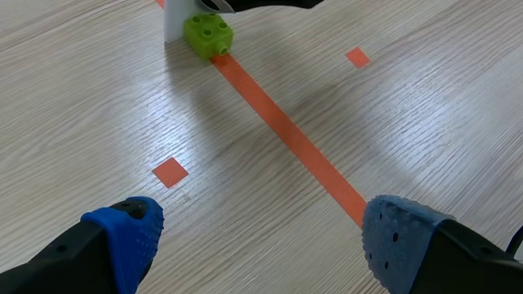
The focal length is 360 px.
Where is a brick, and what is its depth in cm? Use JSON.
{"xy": [209, 35], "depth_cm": 30.5}
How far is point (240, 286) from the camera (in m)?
0.249
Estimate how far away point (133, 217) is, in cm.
10.3
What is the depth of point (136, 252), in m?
0.106
